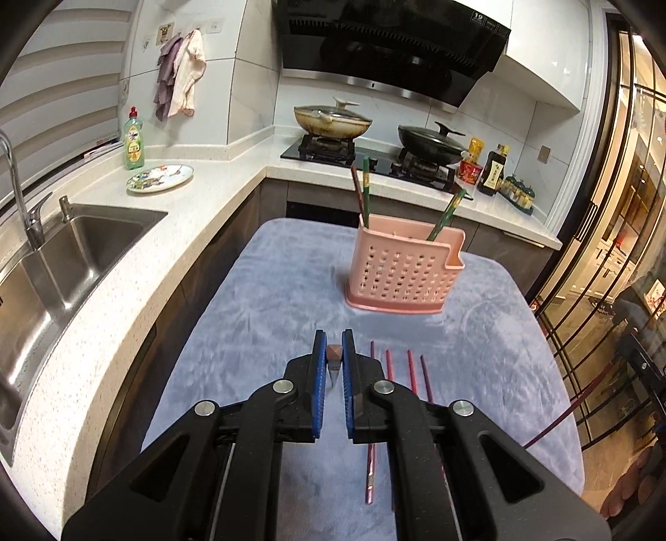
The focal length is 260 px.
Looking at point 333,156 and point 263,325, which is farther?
point 333,156

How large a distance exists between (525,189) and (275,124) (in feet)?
4.485

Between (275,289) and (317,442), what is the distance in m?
0.266

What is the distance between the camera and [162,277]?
0.311 metres

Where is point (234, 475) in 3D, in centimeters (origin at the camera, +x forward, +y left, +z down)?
(3.9, 2.2, 4.5)

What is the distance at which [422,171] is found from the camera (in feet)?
3.238

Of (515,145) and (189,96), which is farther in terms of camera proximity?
(515,145)

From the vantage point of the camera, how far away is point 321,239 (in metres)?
0.584

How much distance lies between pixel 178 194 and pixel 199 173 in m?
0.154

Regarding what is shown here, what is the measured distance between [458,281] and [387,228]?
0.255m

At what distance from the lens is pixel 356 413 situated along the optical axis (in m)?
0.067

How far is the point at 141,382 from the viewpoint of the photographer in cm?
27.2

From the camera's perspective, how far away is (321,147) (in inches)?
37.80

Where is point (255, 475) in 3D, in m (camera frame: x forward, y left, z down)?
(0.040, 0.017, 0.045)

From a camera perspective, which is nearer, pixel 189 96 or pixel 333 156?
pixel 189 96

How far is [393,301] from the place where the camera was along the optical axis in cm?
42.2

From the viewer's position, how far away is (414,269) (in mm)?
380
